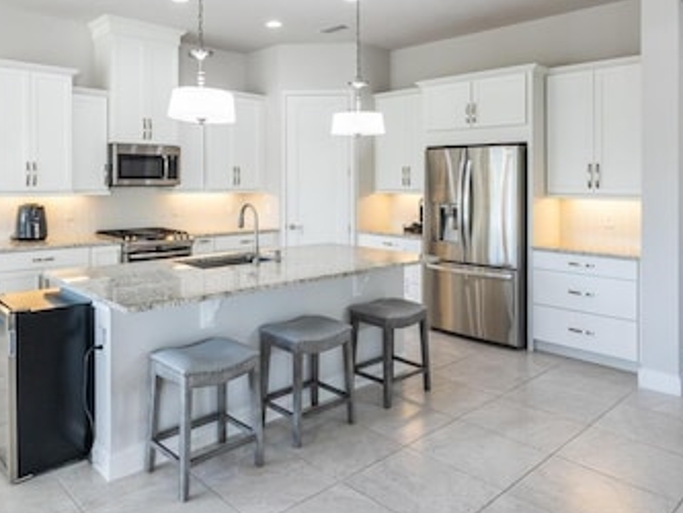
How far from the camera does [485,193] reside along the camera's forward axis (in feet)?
16.9

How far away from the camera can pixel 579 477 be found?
3.11m

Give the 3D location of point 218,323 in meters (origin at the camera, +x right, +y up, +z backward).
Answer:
(-0.70, -0.36, -3.20)

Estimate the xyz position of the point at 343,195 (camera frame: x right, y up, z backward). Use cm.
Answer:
(-1, 67, -613)

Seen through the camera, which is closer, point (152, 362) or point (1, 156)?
point (152, 362)

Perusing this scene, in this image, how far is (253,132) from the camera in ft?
20.1

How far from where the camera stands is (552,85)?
5045 millimetres

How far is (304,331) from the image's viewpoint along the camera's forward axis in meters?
3.28

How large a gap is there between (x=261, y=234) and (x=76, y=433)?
3480 mm

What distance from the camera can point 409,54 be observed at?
640 centimetres

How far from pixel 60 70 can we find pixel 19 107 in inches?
18.8

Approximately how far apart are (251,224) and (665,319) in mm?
3928

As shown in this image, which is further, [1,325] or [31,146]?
[31,146]

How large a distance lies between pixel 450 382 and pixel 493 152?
2003mm

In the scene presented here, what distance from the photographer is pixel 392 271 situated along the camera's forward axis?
4335mm

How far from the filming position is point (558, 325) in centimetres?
505

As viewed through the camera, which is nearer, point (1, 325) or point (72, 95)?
point (1, 325)

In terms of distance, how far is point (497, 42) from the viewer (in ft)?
18.8

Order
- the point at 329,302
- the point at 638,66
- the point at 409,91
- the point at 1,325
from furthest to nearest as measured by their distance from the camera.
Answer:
the point at 409,91, the point at 638,66, the point at 329,302, the point at 1,325

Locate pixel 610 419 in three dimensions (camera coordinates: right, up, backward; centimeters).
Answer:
(159, -96, -385)

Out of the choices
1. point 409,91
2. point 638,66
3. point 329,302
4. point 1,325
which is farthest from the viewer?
point 409,91

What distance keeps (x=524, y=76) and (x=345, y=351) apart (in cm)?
295

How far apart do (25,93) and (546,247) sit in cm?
460
